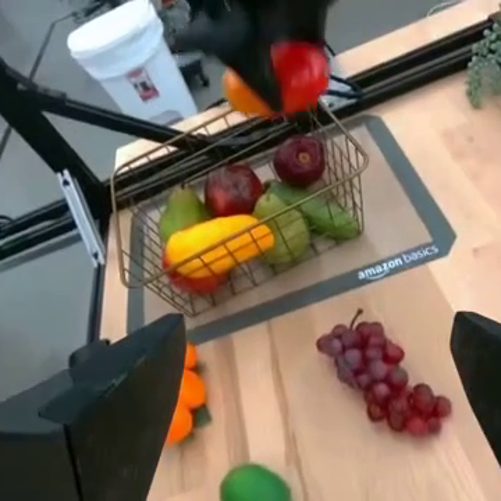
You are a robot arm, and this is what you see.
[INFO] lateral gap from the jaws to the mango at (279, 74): left: 8 millimeters
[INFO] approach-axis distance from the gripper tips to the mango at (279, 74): 313 millimeters
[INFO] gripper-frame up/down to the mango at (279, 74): up: 64 millimeters
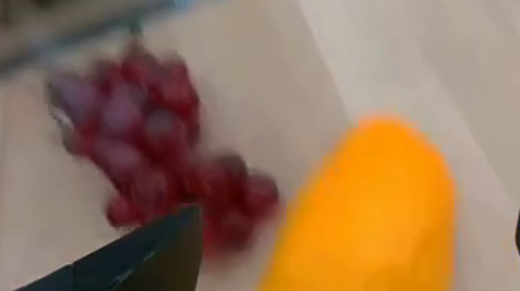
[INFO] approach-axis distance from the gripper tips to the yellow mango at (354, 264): 19 millimeters
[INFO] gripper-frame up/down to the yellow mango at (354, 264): down: 25 millimeters
